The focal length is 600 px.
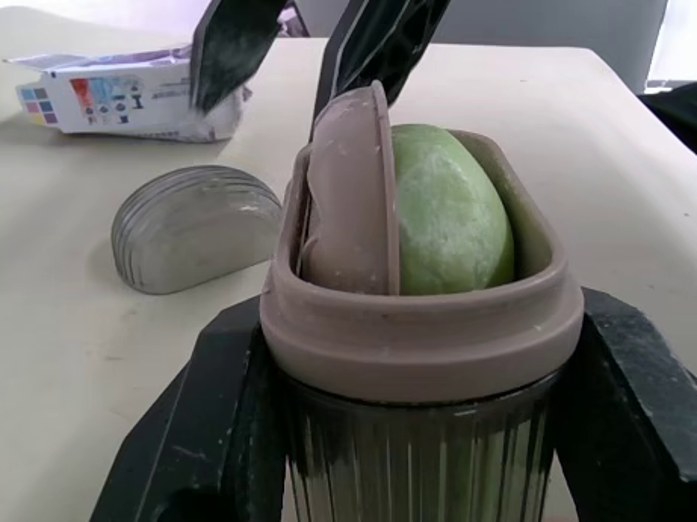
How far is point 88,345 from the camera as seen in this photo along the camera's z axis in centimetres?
21.2

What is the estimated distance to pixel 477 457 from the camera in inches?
2.74

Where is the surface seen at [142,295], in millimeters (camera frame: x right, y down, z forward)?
(-81, 14, 234)

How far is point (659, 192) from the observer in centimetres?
28.8

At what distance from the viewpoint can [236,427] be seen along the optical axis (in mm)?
61

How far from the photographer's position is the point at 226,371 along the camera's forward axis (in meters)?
0.067

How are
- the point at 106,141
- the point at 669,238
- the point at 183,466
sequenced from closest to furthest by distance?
the point at 183,466 → the point at 669,238 → the point at 106,141

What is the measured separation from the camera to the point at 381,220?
6.9 centimetres

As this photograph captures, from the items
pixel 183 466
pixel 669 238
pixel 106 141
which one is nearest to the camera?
pixel 183 466

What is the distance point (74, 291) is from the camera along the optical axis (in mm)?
239

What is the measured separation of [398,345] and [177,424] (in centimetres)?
2.4

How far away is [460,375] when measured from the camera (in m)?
0.062

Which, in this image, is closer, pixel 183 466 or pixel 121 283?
pixel 183 466

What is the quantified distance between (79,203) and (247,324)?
0.266 metres

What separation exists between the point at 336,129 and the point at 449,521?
0.053 meters

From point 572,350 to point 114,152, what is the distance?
1.136 ft

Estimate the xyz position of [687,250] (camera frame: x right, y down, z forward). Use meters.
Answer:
(0.143, -0.004, 0.245)

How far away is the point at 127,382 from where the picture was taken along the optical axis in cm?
19.5

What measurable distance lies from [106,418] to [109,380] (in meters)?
0.017

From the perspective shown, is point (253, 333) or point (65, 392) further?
point (65, 392)

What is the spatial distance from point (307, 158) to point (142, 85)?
28.1cm

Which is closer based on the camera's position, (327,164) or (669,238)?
(327,164)

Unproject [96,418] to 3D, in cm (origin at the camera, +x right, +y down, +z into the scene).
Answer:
(-7.8, 4.8, 18.3)
